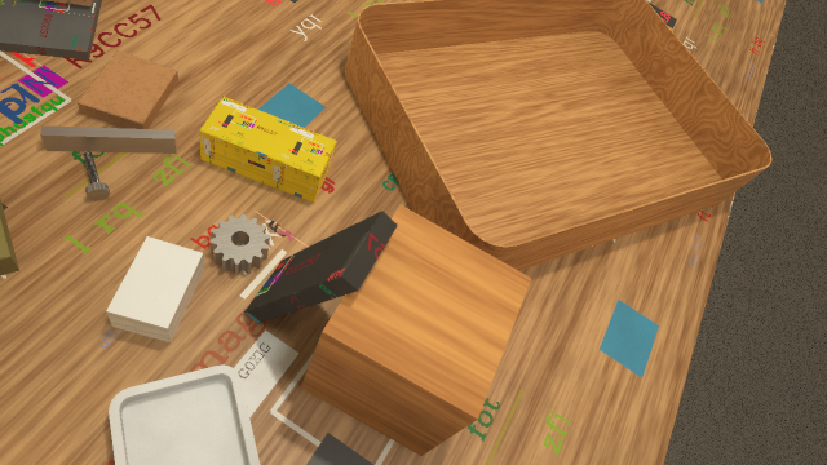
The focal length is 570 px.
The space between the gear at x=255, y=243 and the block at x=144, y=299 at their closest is 0.008 meters.
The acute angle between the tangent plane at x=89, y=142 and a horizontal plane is 88 deg.
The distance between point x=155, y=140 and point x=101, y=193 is 0.054 meters.
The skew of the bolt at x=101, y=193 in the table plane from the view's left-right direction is 64 deg.
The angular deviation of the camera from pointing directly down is 35 deg.
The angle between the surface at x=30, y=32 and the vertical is 90 deg.
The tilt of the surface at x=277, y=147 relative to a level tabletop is 0 deg.
